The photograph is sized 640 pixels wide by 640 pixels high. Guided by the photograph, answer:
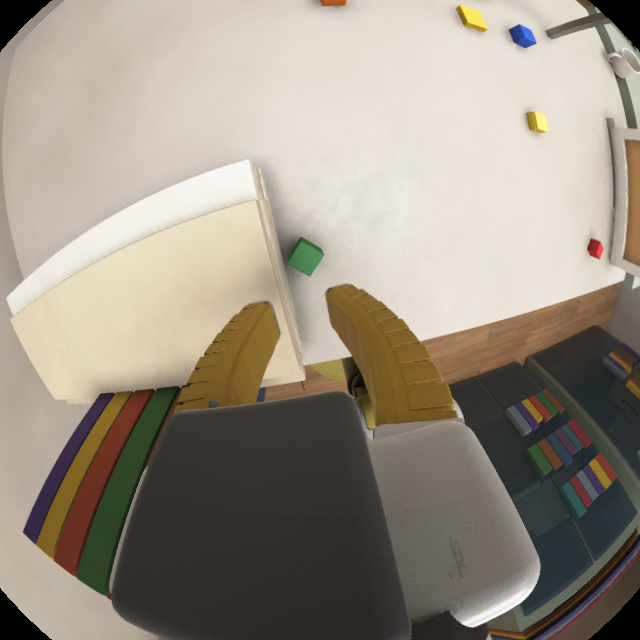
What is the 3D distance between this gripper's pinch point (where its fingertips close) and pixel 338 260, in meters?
0.19

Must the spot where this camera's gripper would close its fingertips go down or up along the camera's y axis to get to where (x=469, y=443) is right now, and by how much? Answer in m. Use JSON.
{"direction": "down", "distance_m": 0.029}

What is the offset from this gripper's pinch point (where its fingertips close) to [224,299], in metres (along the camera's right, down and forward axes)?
(-0.081, -0.016, 0.065)

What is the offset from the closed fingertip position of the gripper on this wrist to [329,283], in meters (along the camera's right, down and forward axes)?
(0.025, -0.047, 0.179)

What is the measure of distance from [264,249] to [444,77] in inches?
14.52

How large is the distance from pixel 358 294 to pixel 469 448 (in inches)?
4.33

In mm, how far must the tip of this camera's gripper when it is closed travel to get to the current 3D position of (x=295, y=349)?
116

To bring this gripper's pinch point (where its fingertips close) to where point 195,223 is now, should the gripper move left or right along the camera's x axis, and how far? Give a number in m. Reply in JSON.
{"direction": "left", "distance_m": 0.101}

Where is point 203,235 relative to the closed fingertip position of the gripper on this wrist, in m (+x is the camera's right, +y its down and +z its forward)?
(-0.094, -0.073, 0.035)

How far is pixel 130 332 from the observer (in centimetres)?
24.0

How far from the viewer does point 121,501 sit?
0.13m

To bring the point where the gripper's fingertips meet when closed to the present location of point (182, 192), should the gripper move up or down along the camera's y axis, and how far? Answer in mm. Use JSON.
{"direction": "up", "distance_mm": 117}

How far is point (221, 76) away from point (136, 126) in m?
0.14

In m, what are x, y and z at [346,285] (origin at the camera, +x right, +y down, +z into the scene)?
(0.017, -0.022, 0.159)

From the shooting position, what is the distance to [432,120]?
0.806 feet

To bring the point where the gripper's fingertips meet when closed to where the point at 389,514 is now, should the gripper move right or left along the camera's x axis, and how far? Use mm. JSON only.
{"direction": "right", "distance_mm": 24}

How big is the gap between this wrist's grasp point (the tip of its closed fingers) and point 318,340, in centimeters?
22.3

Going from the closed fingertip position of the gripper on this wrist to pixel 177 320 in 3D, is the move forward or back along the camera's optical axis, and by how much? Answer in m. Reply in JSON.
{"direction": "forward", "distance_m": 0.070}

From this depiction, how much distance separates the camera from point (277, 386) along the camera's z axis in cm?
138.8

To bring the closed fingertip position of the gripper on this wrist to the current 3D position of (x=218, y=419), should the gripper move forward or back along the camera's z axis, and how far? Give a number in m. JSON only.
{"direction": "back", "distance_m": 0.136}
